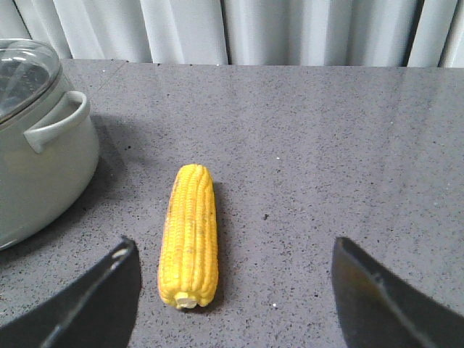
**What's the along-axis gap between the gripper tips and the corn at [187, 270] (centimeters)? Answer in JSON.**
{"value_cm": 13.8}

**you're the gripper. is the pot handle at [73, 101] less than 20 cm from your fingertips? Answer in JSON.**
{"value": false}

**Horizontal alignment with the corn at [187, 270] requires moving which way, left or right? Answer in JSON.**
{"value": "left"}

